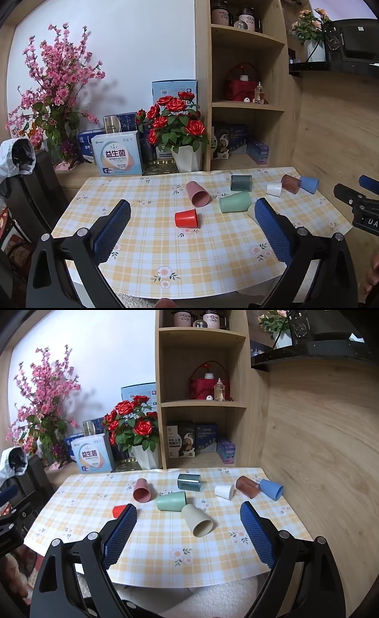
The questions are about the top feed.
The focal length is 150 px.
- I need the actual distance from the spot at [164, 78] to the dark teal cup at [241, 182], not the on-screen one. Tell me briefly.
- Roughly 78.2 centimetres.
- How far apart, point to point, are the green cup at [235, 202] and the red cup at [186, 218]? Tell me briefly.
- Best guess: 18.1 centimetres.
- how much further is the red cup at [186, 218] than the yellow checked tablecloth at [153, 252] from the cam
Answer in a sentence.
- Depth difference is 7.1 centimetres.
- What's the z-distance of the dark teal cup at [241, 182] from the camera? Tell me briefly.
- About 62.2 centimetres from the camera.
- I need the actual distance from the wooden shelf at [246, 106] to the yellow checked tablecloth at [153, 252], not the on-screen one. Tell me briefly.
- About 69.3 centimetres apart.
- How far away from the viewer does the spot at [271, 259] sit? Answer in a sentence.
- The spot at [271, 259] sits about 31.6 centimetres away.
